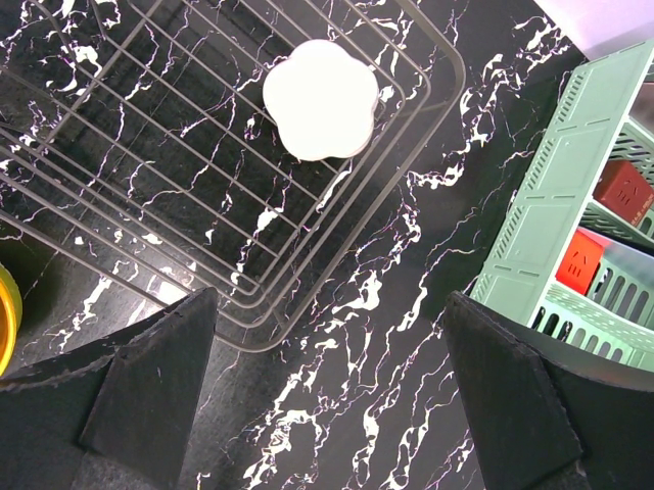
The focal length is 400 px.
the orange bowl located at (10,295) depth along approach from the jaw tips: 6.2 cm
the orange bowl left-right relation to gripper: Left
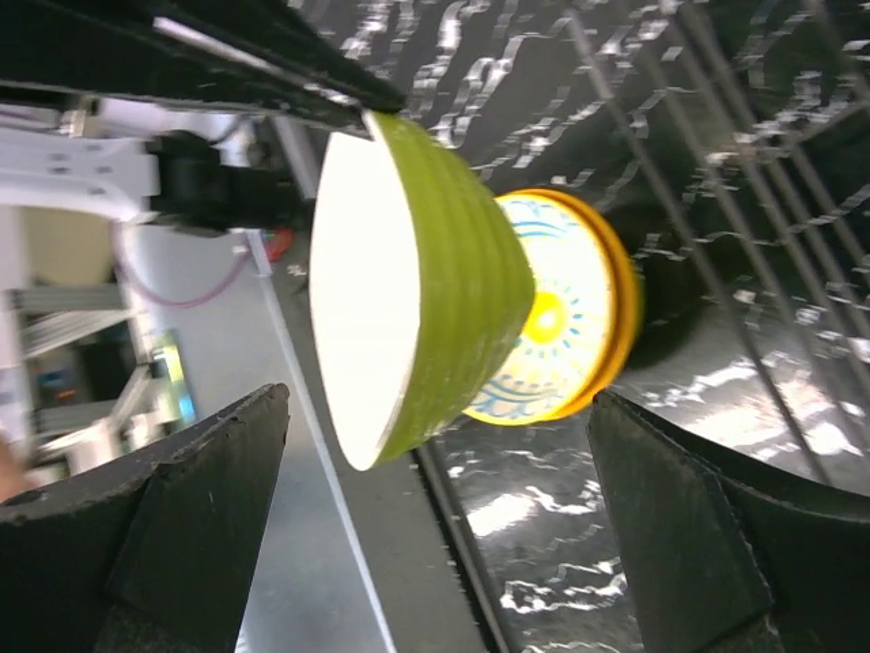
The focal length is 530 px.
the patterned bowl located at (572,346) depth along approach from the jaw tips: 10.8 cm
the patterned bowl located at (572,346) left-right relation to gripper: Right
